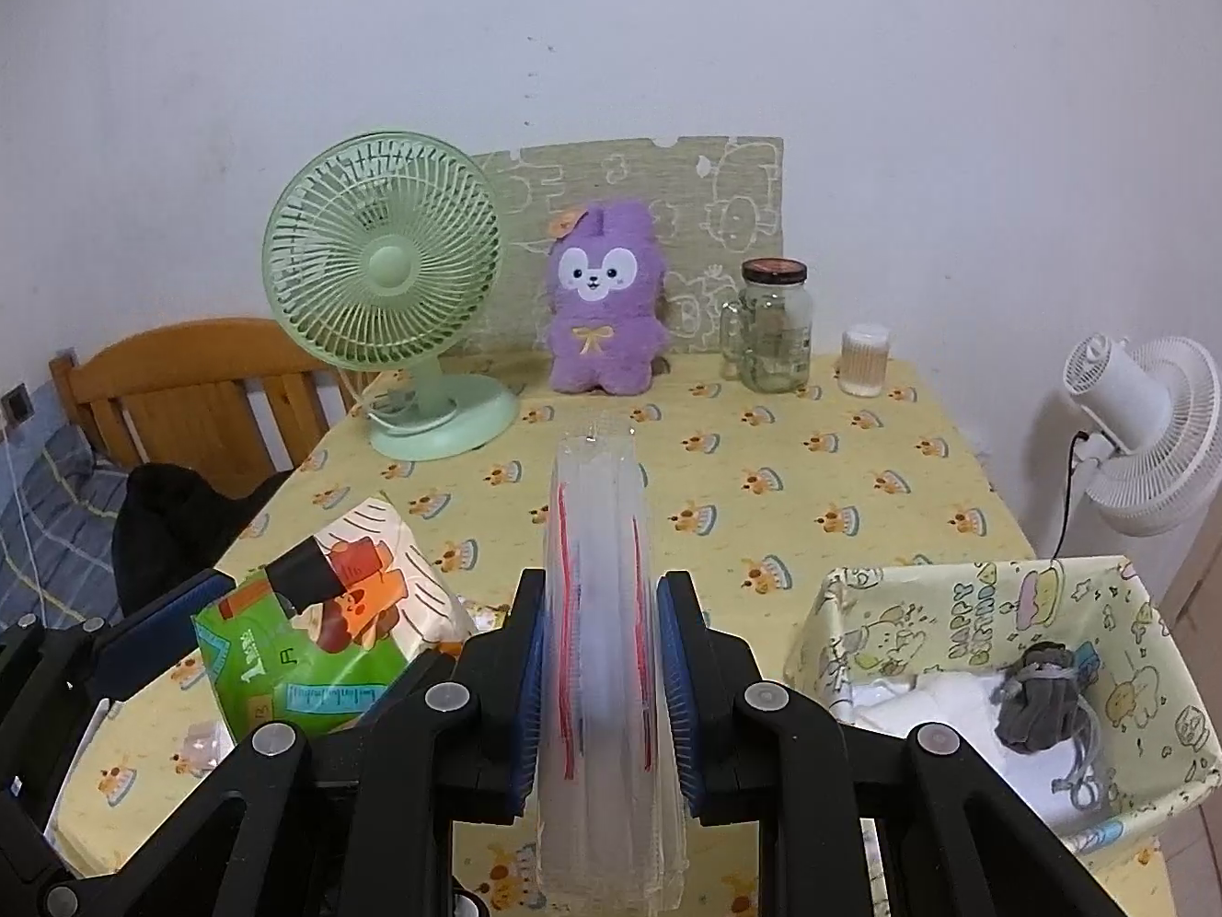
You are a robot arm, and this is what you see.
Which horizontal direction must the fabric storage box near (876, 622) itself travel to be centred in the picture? Left.
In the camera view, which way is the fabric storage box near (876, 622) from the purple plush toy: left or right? Right.
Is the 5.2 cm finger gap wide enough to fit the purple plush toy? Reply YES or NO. NO.
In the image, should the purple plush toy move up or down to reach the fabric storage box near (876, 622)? Down.
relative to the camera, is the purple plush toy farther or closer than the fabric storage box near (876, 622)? Farther.
